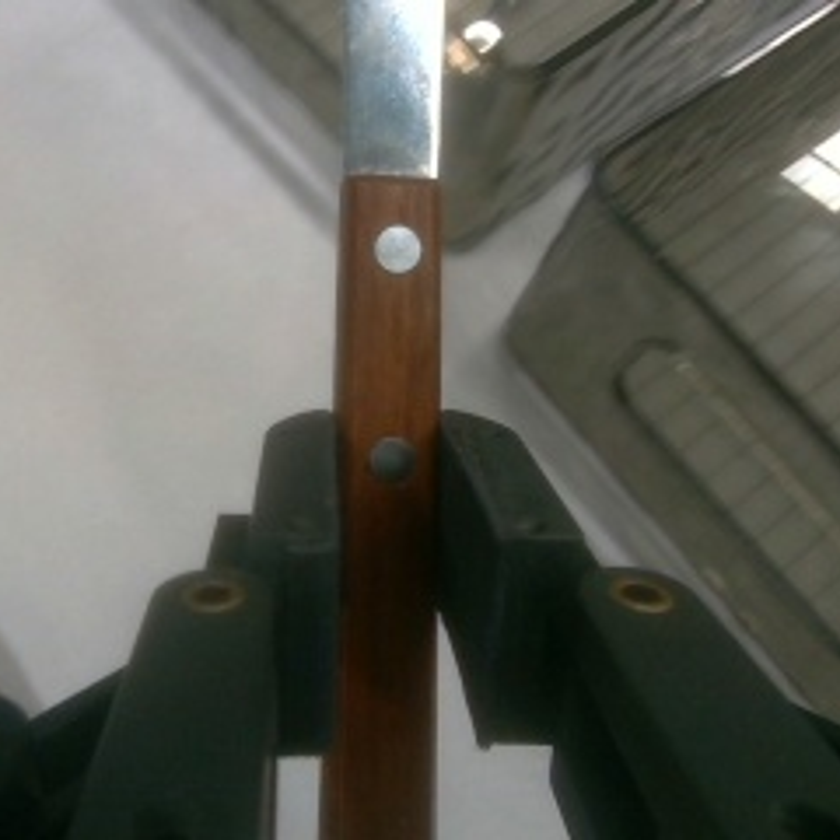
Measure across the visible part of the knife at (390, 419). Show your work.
Real span ≈ 1.1 cm
Opposite edges: (337, 419), (435, 420)
Apparent span = √((435 − 337)² + (420 − 419)²) = 98 px
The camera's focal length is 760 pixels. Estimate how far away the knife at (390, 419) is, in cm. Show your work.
Distance from the camera = focal length × real span / apparent span = 760 × 1.1 / 98 = 8.5 cm
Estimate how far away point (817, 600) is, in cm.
16.6
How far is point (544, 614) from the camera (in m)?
0.07
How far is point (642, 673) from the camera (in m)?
0.06
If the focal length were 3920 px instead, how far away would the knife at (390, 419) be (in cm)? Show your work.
Distance from the camera = focal length × real span / apparent span = 3920 × 1.1 / 98 = 44.0 cm
